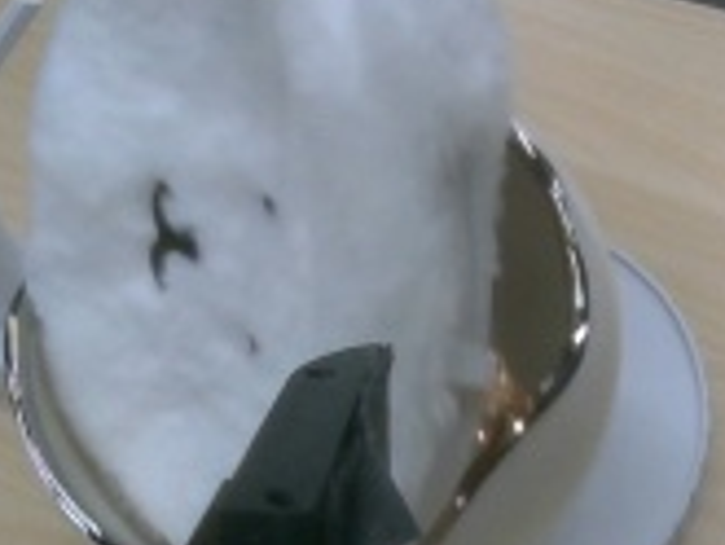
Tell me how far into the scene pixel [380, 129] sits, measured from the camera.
0.141 m
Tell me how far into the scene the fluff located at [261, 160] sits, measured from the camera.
0.181 m
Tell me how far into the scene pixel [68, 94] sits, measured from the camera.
0.212 m
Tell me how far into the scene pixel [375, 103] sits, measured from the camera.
0.141 m
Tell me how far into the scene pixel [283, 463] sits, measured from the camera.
0.079 m
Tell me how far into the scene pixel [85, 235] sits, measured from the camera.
0.216 m
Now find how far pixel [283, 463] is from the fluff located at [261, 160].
0.109 m
